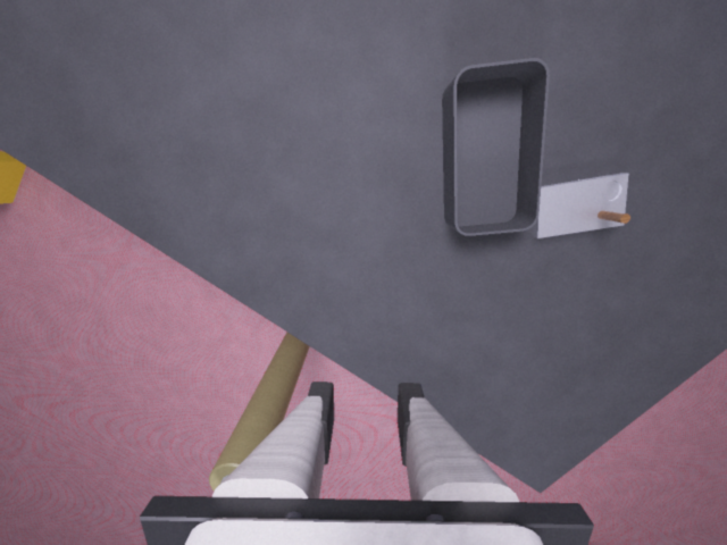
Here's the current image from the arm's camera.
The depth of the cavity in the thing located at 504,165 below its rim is 5 centimeters.
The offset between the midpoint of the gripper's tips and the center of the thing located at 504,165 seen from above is 18 centimeters.
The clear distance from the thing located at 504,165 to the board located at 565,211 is 2 centimeters.
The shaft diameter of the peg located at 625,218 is 1 centimeter.
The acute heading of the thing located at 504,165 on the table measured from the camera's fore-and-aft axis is 10°.
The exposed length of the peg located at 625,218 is 4 centimeters.
